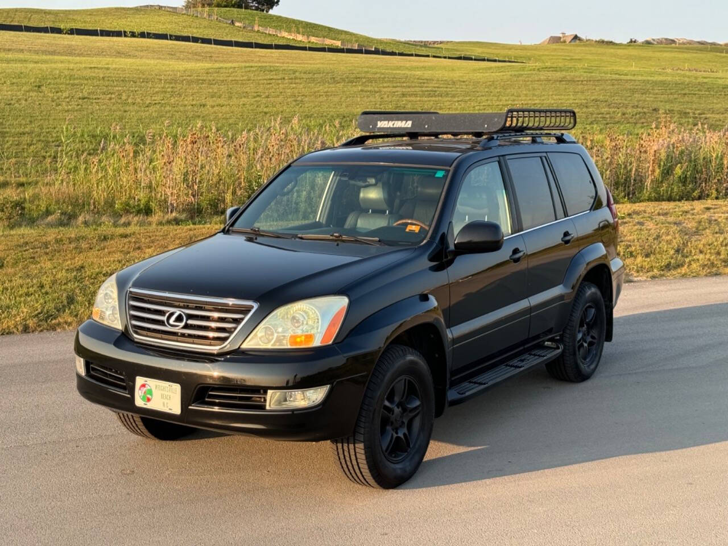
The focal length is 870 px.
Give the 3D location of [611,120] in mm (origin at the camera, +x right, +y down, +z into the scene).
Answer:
(10129, -6222, 35781)

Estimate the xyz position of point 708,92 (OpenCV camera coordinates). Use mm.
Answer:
(18874, -9880, 47875)

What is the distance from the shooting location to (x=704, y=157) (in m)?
17.8

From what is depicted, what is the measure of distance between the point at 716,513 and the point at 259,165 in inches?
455

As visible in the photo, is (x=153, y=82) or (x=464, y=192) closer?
(x=464, y=192)

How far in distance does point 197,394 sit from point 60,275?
615cm

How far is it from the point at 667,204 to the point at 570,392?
421 inches

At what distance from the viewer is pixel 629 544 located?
3924 millimetres

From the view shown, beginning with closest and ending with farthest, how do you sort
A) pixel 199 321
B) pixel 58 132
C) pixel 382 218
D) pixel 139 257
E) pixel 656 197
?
pixel 199 321, pixel 382 218, pixel 139 257, pixel 656 197, pixel 58 132

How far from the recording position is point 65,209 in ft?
47.1

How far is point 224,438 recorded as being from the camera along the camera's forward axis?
5.31 meters

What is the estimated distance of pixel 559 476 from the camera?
186 inches

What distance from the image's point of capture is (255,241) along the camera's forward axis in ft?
17.5

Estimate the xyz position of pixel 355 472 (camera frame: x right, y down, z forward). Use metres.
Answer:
(-0.04, 1.01, 4.43)

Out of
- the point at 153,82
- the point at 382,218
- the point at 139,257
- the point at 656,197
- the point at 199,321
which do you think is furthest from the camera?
the point at 153,82

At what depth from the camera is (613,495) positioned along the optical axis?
14.6 feet

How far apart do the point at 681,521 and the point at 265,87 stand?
39.7 metres

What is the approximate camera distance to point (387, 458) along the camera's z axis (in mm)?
4531

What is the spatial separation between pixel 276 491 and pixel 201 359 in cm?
83

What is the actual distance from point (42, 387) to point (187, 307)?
2445mm

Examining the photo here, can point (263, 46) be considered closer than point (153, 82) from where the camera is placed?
No

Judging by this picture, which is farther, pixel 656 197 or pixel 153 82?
pixel 153 82

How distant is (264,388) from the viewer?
13.5 ft
